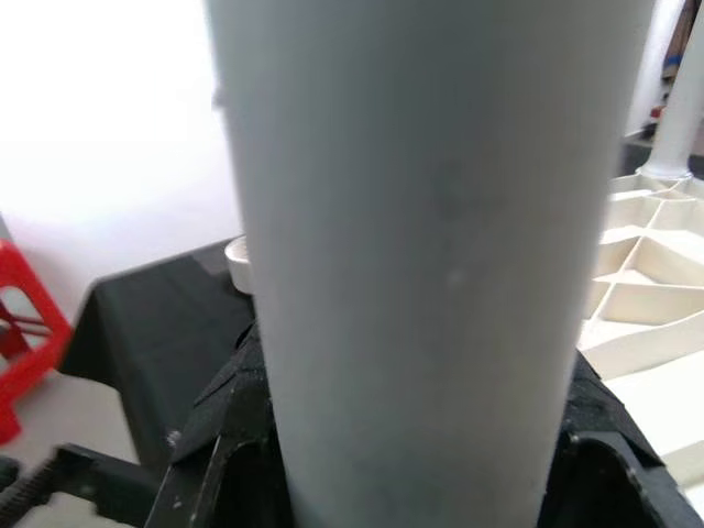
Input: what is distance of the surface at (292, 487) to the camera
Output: 0.06 m
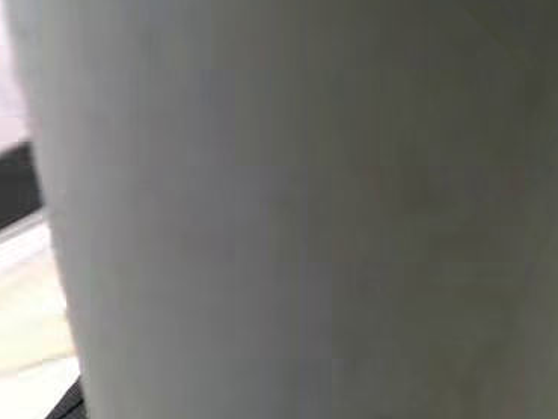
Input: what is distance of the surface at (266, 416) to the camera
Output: 0.05 m
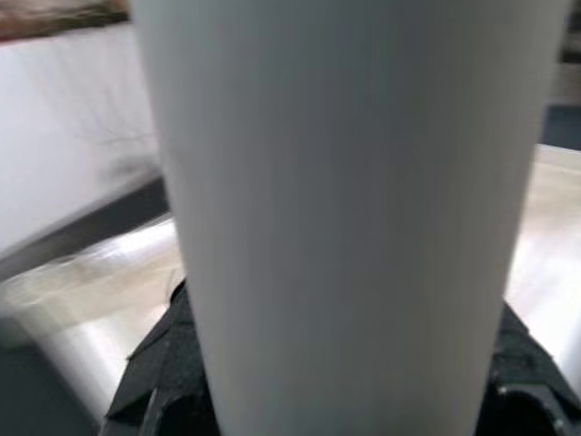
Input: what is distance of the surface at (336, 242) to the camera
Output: 0.05 m
